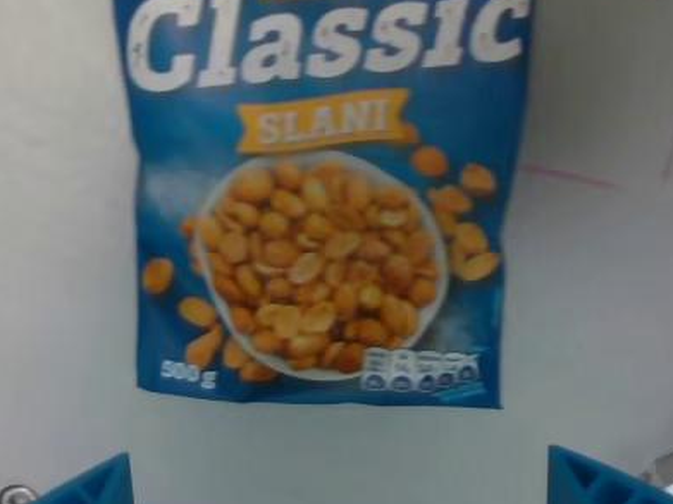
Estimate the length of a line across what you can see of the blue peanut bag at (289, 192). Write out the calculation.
Physical span: about 12.7 cm
Opposite edges: (138, 192), (510, 192)
Span in the image = 510 - 138 = 372 px
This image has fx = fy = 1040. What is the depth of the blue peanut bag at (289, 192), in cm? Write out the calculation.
Distance from the camera = focal length * physical span / span in the image = 1040 * 12.7 / 372 = 35.5 cm
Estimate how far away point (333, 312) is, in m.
0.372
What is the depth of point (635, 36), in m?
0.356
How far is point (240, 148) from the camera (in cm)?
34.2
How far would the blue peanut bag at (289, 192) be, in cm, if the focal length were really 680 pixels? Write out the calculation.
Distance from the camera = focal length * physical span / span in the image = 680 * 12.7 / 372 = 23.2 cm
